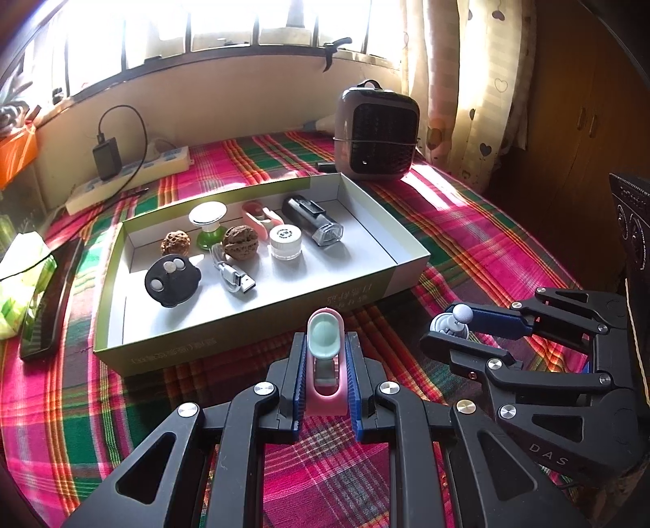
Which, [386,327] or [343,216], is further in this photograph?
[343,216]

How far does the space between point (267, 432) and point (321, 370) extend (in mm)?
42

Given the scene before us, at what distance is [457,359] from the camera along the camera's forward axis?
0.358 feet

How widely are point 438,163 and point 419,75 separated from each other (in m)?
0.218

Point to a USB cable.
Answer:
(236, 278)

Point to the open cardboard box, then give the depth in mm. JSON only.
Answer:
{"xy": [260, 325], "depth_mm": 143}

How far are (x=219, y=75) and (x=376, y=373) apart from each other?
1.825 ft

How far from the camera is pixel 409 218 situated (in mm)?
277

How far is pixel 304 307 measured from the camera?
0.150 metres

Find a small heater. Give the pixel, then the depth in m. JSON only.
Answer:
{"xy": [376, 130], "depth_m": 0.274}

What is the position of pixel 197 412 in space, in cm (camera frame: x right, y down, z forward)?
(-4.0, 4.3, 6.3)

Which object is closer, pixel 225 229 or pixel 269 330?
pixel 269 330

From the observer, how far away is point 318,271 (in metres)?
0.204

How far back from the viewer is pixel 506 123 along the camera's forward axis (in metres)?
0.571

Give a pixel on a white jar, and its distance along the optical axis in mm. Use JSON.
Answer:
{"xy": [285, 242], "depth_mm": 197}

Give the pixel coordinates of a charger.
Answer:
(106,158)

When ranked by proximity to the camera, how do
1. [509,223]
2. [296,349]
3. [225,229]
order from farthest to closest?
[509,223]
[225,229]
[296,349]

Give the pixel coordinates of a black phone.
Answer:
(51, 301)

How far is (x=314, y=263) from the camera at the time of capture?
210mm

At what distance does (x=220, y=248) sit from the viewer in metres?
0.200

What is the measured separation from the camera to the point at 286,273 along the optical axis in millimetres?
199

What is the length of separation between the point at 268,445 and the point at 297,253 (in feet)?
0.491

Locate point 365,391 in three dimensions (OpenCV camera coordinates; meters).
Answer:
(0.014, 0.039, 0.078)
